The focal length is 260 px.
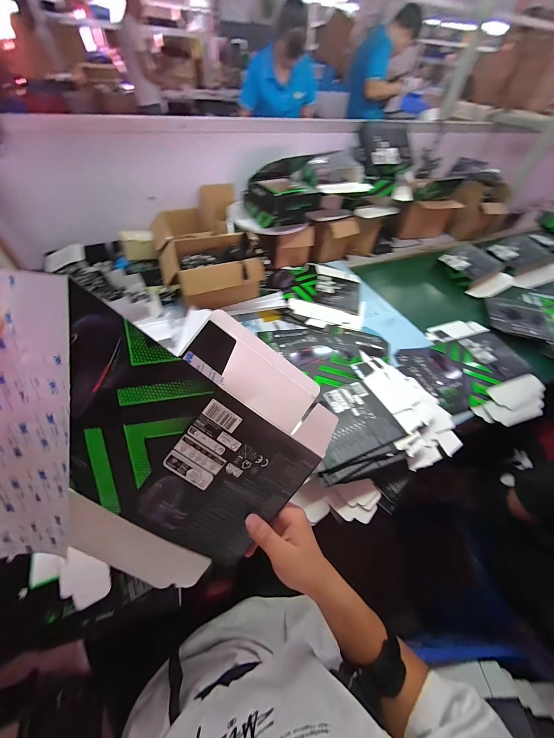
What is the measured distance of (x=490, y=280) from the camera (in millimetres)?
1041

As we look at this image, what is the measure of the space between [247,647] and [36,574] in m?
0.351

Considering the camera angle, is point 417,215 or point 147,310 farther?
point 417,215

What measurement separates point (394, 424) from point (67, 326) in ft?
1.791

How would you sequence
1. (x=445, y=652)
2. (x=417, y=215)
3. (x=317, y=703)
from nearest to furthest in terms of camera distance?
(x=317, y=703), (x=445, y=652), (x=417, y=215)

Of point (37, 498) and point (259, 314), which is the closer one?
point (37, 498)

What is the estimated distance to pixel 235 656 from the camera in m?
0.416

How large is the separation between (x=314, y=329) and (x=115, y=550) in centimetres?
66.5

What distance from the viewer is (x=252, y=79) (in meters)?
1.661

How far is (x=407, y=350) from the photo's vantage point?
78.1 centimetres

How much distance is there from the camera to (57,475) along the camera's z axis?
0.890 feet

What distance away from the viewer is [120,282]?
81.2 cm

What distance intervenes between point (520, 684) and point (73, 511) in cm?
110.9

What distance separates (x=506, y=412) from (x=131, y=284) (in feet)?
3.720

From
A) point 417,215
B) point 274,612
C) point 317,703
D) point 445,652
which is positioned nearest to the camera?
point 317,703

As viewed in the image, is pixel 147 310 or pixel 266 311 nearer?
pixel 147 310

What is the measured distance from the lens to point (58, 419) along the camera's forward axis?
0.863 feet

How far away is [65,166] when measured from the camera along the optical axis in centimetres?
76.9

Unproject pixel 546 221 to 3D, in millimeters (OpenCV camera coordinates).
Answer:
(1415, -773, 1383)

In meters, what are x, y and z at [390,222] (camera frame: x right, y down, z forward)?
(0.602, -0.776, 1.395)

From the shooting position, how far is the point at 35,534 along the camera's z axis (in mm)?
279

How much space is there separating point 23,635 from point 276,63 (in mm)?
2501

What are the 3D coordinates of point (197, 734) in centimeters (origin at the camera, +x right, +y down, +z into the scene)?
(-7.9, 36.3, 26.1)
